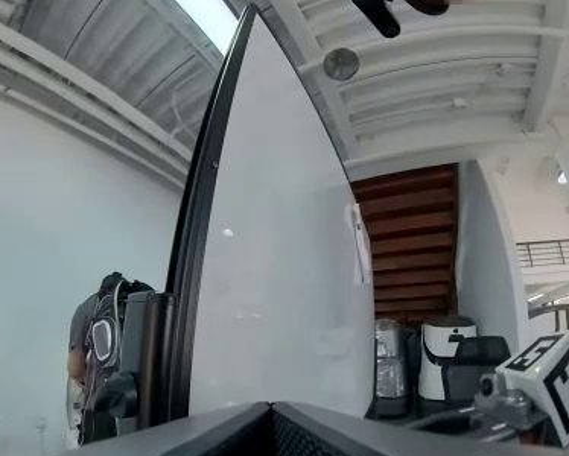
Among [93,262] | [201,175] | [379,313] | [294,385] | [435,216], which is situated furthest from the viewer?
[379,313]

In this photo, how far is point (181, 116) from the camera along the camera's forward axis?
1845mm

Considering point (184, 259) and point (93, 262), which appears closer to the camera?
point (184, 259)

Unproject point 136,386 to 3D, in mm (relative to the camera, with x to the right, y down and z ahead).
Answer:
(-75, 78, 83)

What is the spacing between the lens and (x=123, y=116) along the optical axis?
139.2 centimetres

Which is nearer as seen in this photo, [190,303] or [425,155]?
[190,303]

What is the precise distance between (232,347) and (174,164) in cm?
205.2

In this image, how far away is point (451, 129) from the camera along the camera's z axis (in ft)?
5.967

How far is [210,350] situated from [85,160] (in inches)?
82.62

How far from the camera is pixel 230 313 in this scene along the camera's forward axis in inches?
6.54

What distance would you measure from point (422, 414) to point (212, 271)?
2549mm

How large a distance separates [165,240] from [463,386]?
258.3 centimetres

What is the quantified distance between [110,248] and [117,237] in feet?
0.374

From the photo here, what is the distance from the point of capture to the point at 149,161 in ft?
5.945

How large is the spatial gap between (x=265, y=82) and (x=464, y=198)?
3.051 m

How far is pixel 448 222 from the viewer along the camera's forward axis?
7.783ft

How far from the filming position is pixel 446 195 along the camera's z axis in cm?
228.6

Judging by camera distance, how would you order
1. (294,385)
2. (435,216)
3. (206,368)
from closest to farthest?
(206,368)
(294,385)
(435,216)

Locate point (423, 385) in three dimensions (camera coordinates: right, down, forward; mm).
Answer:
(1468, 1496, 1798)

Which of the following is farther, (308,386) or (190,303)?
(308,386)

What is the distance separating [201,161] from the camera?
6.79 inches

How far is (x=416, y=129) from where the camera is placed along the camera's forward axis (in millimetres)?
1949

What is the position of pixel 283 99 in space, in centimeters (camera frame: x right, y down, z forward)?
(0.2, -21.9, 38.2)
